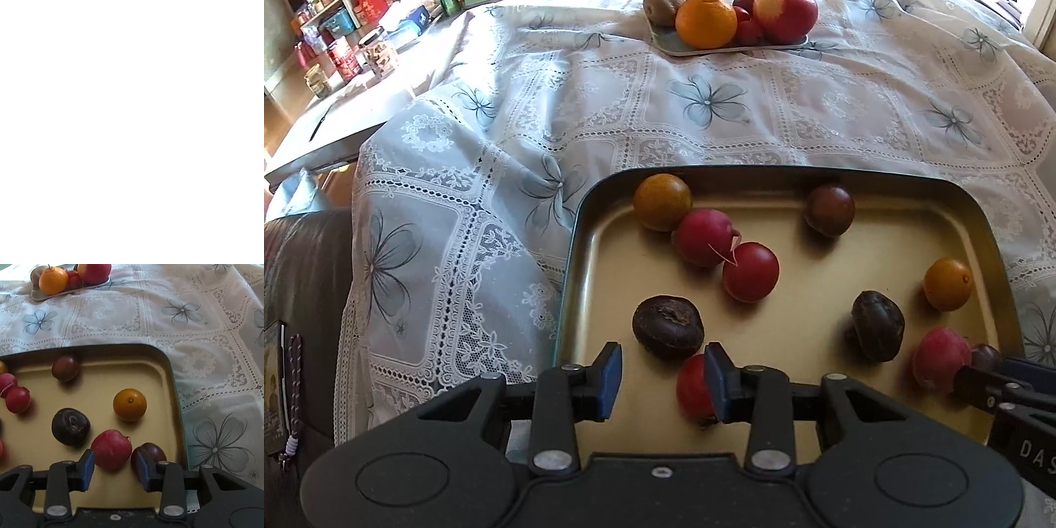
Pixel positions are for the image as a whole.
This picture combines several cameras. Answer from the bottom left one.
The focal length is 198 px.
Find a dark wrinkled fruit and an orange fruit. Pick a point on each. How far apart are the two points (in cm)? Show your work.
Dark wrinkled fruit: pixel (71, 427), depth ≈ 20.8 cm
Orange fruit: pixel (129, 405), depth ≈ 21.2 cm
Difference in the image plane ≈ 6.7 cm
Depth difference = 21.2 - 20.8 = 0.4 cm
Total distance = √(difference in the image plane² + depth difference²) = √(6.7² + 0.4²) = 6.7 cm
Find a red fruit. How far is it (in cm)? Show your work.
Location: (111, 453)
Opposite edges: (100, 467), (121, 433)
Apparent size = √((121 - 100)² + (467 - 433)²) = 40 px
Real size ≈ 4.1 cm
Depth = focal length · real size / apparent size = 198 · 4.1 / 40 = 20.3 cm
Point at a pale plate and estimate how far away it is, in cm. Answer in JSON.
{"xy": [58, 293], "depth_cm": 38.9}
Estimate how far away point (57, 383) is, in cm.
27.1
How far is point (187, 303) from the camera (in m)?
0.323
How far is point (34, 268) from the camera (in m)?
0.521
